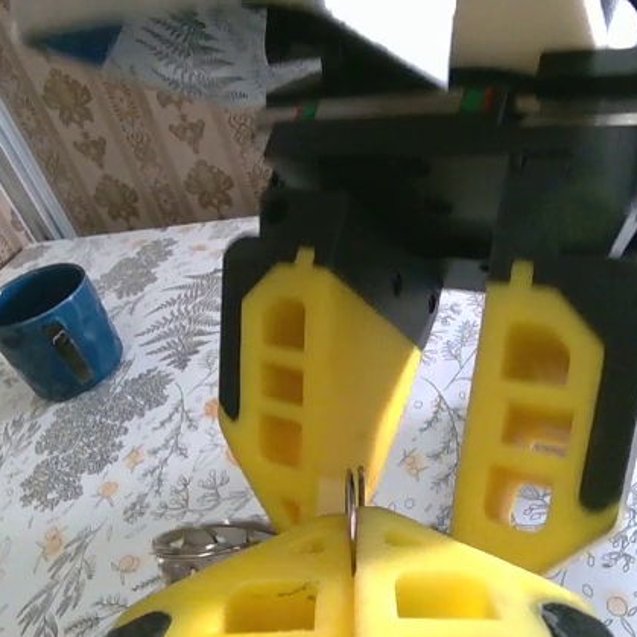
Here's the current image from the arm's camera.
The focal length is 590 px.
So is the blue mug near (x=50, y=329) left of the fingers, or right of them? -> left
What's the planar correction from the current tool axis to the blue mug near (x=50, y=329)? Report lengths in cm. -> left: 22.5, down: 12.6
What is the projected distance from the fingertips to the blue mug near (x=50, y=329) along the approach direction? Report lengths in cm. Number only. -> 33.0
